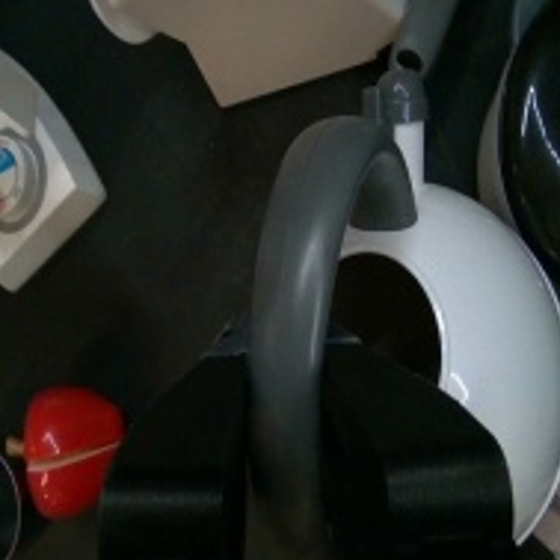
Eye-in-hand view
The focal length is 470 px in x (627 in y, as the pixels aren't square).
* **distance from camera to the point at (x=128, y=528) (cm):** 6.9
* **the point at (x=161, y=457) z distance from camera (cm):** 7.5
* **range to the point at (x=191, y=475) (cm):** 7.2
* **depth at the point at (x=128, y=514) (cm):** 7.0
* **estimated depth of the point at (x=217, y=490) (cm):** 7.2
